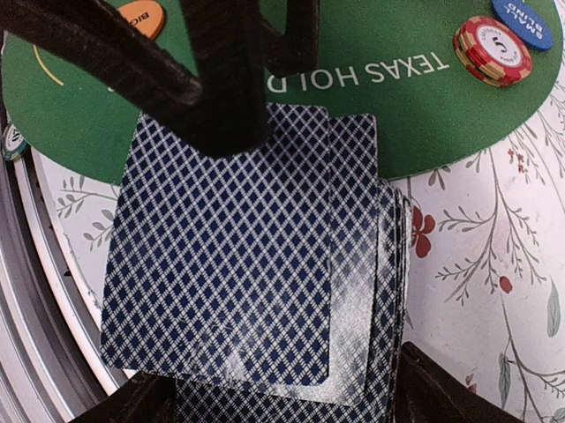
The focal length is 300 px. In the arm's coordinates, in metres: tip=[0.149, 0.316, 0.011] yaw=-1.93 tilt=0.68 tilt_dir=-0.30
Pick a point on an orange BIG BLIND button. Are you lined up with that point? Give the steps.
Orange BIG BLIND button: pixel (144, 15)
Where the gripper would land if lowered vertically: (288, 363)
Offset right in the image ≈ -0.073 m
Offset up in the image ≈ 0.165 m
Image right, in the arm's axes = (cos(yaw), sin(yaw)) = (cos(-1.93), sin(-1.93)) = (-0.352, -0.936)
Image up, in the arm's axes = (-sin(yaw), cos(yaw)) = (0.936, -0.352)
Move = offset right * image right + offset up * image up = -0.073 * (-0.352, -0.936) + 0.165 * (0.936, -0.352) = (0.180, 0.010) m
New position = tip + move = (0.149, 0.316) + (0.180, 0.010) = (0.329, 0.326) m
Distance to move = sqrt(0.180^2 + 0.010^2) = 0.180 m
Lined up (within 0.02 m)? 0.180 >= 0.02, so no
